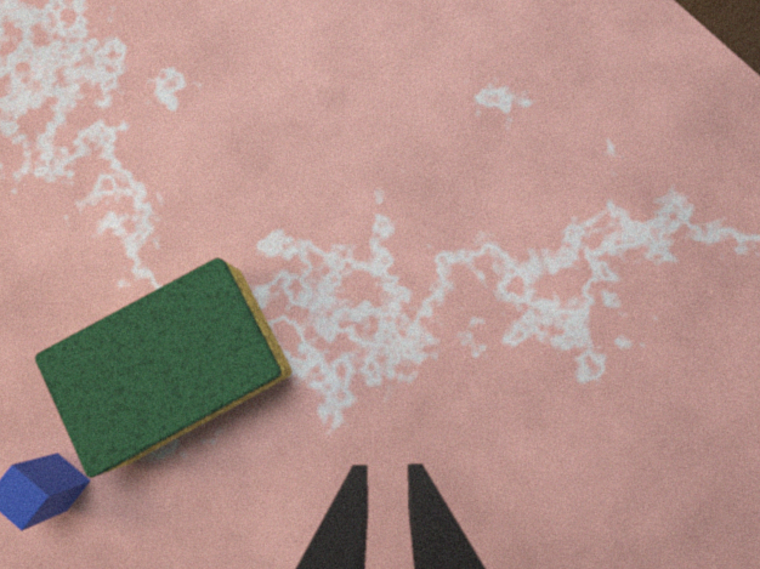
To get my fingers lined up with the point at (652, 437), which way and how far do I move sideways? Answer: right by 14.2 cm
how far should the hand go to the side and up or down to be in front of the sponge @ (162, 366) Answer: left by 11.0 cm / up by 1.4 cm
Alignment to the block @ (37, 490), two components please: lateral and vertical. Answer: left by 16.8 cm / down by 4.4 cm
So how far away from us is the sponge @ (162, 366) in this picture? Answer: 19.5 cm
Euclidean distance, fingertips → the point at (22, 482)? Answer: 19.5 cm
Is the point at (652, 408) positioned less than 8 cm from the arm's fingertips? Answer: no
